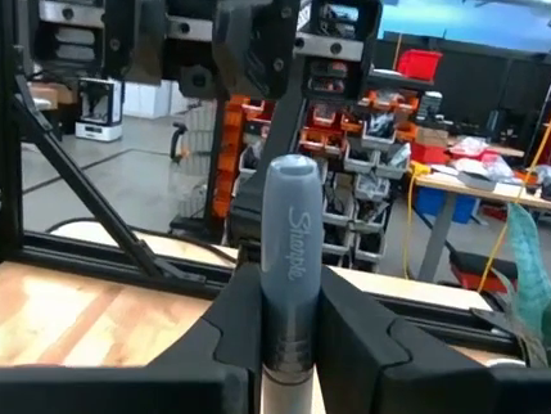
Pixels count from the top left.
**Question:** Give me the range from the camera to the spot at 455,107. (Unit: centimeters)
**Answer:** 445.7 centimeters

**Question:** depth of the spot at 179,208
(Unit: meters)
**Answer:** 2.903 meters

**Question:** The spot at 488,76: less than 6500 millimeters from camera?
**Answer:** Yes

